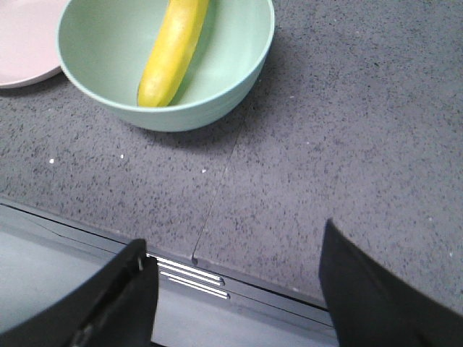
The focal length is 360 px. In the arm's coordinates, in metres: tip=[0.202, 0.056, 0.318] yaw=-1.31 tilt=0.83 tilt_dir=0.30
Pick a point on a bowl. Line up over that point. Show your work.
Bowl: at (106, 36)
Where the gripper would land: (249, 316)
Offset right in the image ≈ -0.136 m
Offset up in the image ≈ 0.264 m
Image right, in the arm's axes = (cos(yaw), sin(yaw)) = (cos(-1.31), sin(-1.31)) = (0.258, -0.966)
Image up, in the arm's axes = (-sin(yaw), cos(yaw)) = (0.966, 0.258)
Move = offset right * image right + offset up * image up = -0.136 * (0.258, -0.966) + 0.264 * (0.966, 0.258) = (0.220, 0.199) m
New position = tip + move = (0.202, 0.056) + (0.220, 0.199) = (0.422, 0.255) m
Length of the move = sqrt(0.220^2 + 0.199^2) = 0.297 m
Lined up before moving (within 0.02 m)? 0.297 >= 0.02, so no
